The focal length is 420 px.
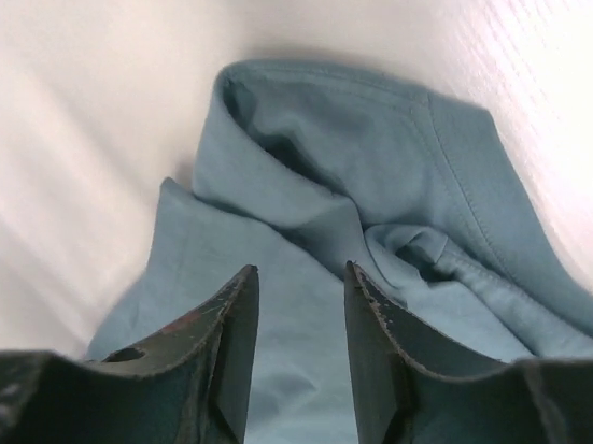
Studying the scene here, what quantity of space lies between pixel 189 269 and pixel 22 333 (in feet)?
0.59

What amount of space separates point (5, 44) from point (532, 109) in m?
0.25

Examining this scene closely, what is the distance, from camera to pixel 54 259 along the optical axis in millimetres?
272

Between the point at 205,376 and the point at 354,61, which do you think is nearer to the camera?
the point at 205,376

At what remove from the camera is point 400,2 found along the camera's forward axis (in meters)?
0.16

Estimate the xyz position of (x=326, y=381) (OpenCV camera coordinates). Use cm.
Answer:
(1.7, 8.8, 23.4)

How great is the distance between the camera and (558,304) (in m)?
0.18

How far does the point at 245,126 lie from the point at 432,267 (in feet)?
0.34

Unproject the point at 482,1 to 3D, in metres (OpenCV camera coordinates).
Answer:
(0.068, -0.080, 0.148)

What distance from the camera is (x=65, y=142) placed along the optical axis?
0.23 metres

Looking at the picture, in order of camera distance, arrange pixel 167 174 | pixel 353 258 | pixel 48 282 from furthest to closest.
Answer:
1. pixel 48 282
2. pixel 167 174
3. pixel 353 258

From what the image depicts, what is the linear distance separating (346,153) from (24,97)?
0.18 meters

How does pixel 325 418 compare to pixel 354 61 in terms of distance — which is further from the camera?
pixel 325 418

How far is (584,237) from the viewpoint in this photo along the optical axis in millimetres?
170

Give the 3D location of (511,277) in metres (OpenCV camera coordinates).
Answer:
(0.094, 0.025, 0.181)

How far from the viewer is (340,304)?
20.9cm

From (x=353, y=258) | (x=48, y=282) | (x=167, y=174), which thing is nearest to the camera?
(x=353, y=258)

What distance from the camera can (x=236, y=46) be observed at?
0.599 ft

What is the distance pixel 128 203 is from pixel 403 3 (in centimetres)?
17.1

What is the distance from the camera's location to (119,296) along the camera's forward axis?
26.6 centimetres

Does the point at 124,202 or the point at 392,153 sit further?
the point at 124,202

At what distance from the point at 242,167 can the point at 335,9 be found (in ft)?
0.25

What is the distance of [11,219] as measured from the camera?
0.27 m
